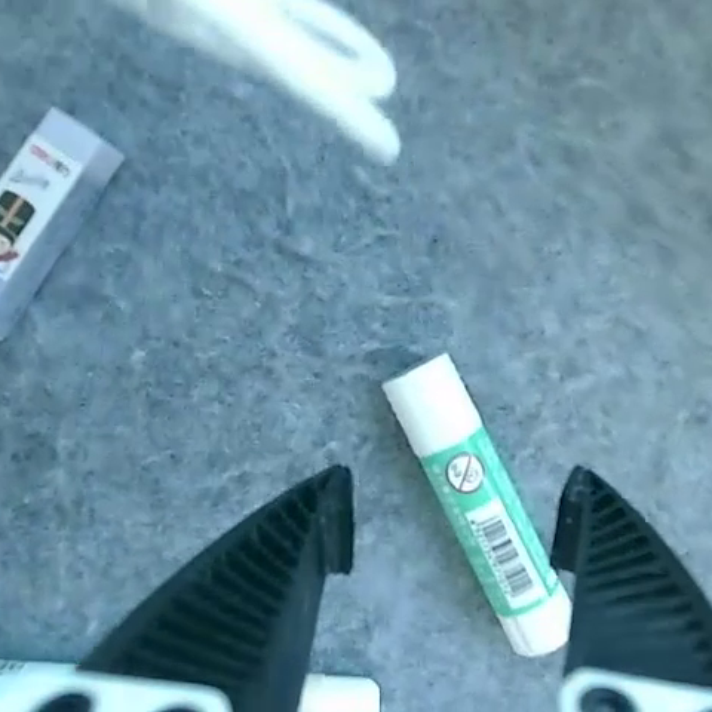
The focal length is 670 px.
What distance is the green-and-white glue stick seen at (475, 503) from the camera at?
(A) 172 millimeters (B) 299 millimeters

A

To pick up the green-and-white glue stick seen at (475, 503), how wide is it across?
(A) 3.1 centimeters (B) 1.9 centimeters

B

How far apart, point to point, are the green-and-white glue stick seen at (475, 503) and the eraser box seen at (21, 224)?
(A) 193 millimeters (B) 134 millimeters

B

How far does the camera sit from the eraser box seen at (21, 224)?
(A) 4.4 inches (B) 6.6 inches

B

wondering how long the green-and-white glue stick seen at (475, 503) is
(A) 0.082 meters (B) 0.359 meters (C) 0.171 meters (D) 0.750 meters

A

